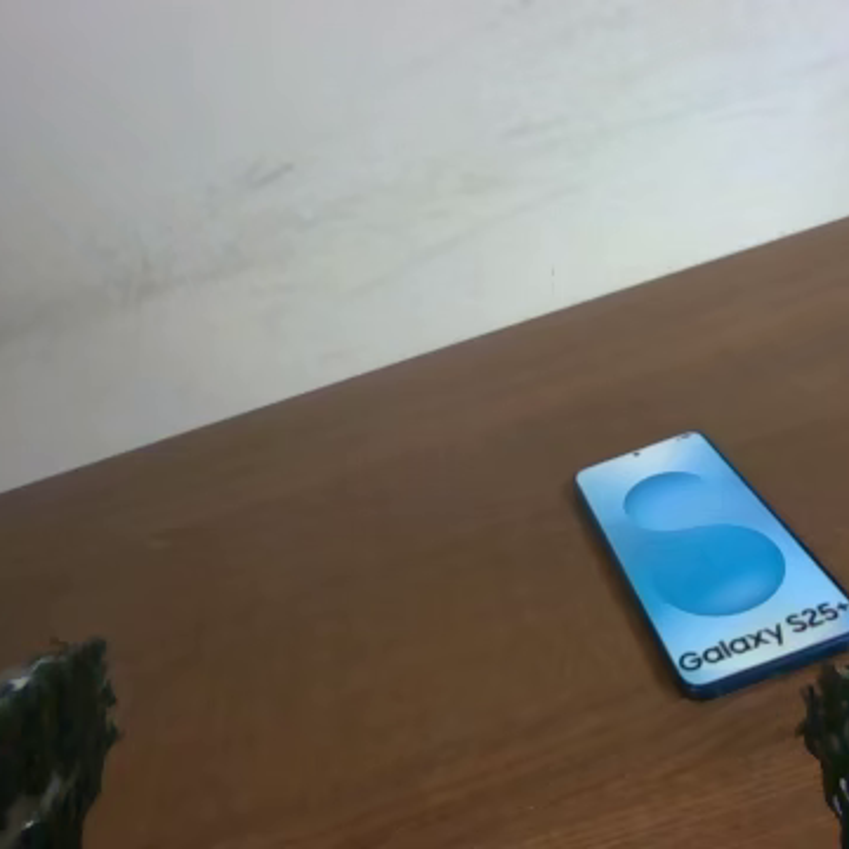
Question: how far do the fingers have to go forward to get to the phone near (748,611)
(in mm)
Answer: 171 millimetres

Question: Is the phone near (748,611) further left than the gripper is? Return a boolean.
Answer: False

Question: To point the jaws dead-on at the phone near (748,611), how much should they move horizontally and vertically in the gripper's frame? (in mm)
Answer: 109 millimetres right, 129 millimetres down

